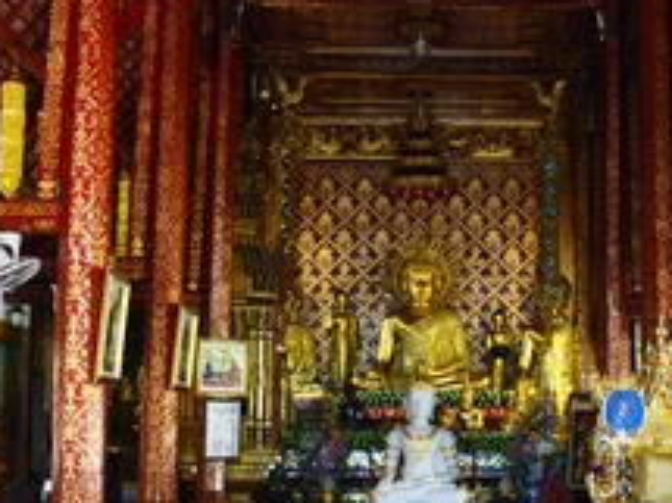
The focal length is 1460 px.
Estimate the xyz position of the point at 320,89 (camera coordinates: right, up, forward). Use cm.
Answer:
(-20, 226, 2052)

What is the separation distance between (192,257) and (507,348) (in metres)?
5.24

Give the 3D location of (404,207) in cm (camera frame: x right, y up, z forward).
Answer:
(97, 61, 2050)

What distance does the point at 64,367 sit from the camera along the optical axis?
385 inches

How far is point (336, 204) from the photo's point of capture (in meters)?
20.6

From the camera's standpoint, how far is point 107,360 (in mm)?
9844

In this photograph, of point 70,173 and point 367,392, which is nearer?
point 70,173

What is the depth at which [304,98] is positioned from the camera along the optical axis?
67.0ft

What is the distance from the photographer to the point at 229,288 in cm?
1674

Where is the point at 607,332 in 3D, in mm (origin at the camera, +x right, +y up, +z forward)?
(3044, -910, 16191)

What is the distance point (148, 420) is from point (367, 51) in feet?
26.6

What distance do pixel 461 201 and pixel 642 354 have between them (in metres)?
8.01

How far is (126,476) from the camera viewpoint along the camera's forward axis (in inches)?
721

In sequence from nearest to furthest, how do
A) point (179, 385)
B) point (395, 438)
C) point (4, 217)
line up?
point (4, 217)
point (179, 385)
point (395, 438)

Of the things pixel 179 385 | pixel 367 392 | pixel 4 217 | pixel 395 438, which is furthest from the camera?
pixel 367 392

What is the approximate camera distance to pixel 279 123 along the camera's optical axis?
20227mm

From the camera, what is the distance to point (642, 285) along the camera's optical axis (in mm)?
13789

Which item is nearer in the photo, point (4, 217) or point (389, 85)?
point (4, 217)

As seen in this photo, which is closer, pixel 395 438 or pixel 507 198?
pixel 395 438

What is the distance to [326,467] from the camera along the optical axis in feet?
56.4

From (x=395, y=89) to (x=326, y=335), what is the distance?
3.58 metres

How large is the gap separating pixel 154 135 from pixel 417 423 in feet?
16.8

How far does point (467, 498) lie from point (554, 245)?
511 centimetres
